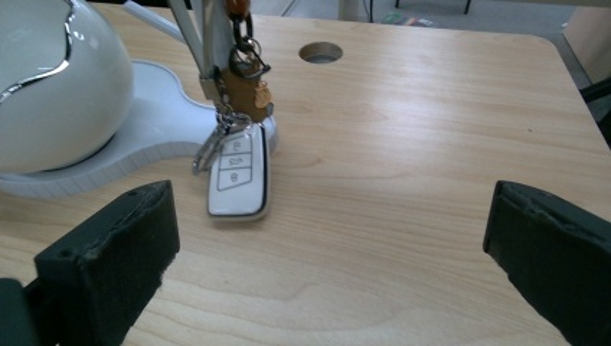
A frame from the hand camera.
Order the point at (x=578, y=62) and the point at (x=121, y=144) by distance to the camera: which is closest?
a. the point at (x=121, y=144)
b. the point at (x=578, y=62)
Answer:
a. the point at (x=121, y=144)
Order the point at (x=607, y=136) and the point at (x=397, y=283) by distance to the camera: which is closest?
a. the point at (x=397, y=283)
b. the point at (x=607, y=136)
Answer:
a. the point at (x=397, y=283)
Order the point at (x=337, y=159) and the point at (x=375, y=15) by distance to the camera: which is closest?
a. the point at (x=375, y=15)
b. the point at (x=337, y=159)
Answer:
b. the point at (x=337, y=159)
Depth to the point at (x=582, y=140), please.
a. 12.2 cm
b. 24.5 cm
Answer:
b. 24.5 cm
